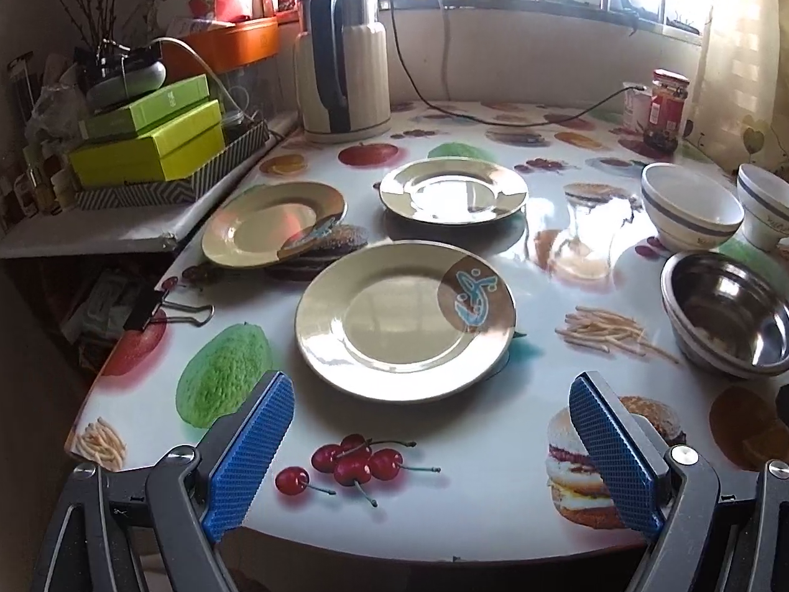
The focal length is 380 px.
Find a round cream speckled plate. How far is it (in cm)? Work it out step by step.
Pixel: (432, 190)
Edges: (379, 191), (527, 191)
Size in the image = 527 − 379 = 148 px
Real size ≈ 15.0 cm
Depth = focal length × real size / size in the image = 380 × 15.0 / 148 = 38.5 cm
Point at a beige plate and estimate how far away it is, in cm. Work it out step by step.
Pixel: (401, 322)
Edges: (295, 322), (513, 322)
Size in the image = 513 − 295 = 218 px
Real size ≈ 14.6 cm
Depth = focal length × real size / size in the image = 380 × 14.6 / 218 = 25.4 cm
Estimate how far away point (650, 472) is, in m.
0.062
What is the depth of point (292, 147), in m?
0.549
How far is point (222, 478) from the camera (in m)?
0.064
